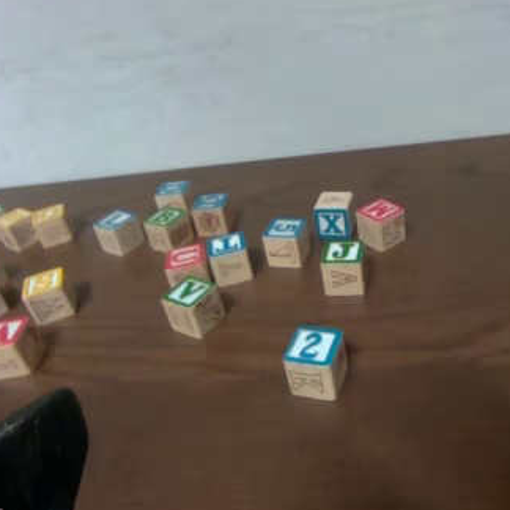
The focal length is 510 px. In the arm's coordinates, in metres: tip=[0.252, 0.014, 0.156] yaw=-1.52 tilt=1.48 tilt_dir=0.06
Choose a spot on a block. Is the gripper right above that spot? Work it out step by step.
Block: pixel (317, 364)
Spot straight below the gripper: below the picture
Offset right in the picture ~ -0.023 m
Offset up in the picture ~ 0.151 m
Picture right, in the arm's axes = (cos(yaw), sin(yaw)) = (cos(-1.52), sin(-1.52)) = (0.051, -0.999)
Picture up, in the arm's axes = (-sin(yaw), cos(yaw)) = (0.999, 0.051)
Move = offset right * picture right + offset up * picture up = -0.023 * (0.051, -0.999) + 0.151 * (0.999, 0.051) = (0.150, 0.031) m
New position = tip + move = (0.252, 0.014) + (0.150, 0.031) = (0.402, 0.045) m
Distance to move = sqrt(0.150**2 + 0.031**2) = 0.153 m
Lined up (within 0.02 m)? 0.153 >= 0.02, so no
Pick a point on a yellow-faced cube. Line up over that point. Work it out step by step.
Yellow-faced cube: pixel (46, 293)
Spot straight below the gripper: below the picture
Offset right in the picture ~ -0.237 m
Offset up in the picture ~ 0.252 m
Picture right, in the arm's axes = (cos(yaw), sin(yaw)) = (cos(-1.52), sin(-1.52)) = (0.051, -0.999)
Picture up, in the arm's axes = (-sin(yaw), cos(yaw)) = (0.999, 0.051)
Move = offset right * picture right + offset up * picture up = -0.237 * (0.051, -0.999) + 0.252 * (0.999, 0.051) = (0.240, 0.250) m
New position = tip + move = (0.252, 0.014) + (0.240, 0.250) = (0.492, 0.264) m
Distance to move = sqrt(0.240**2 + 0.250**2) = 0.347 m
Lined up before the move (within 0.02 m)? 0.347 >= 0.02, so no
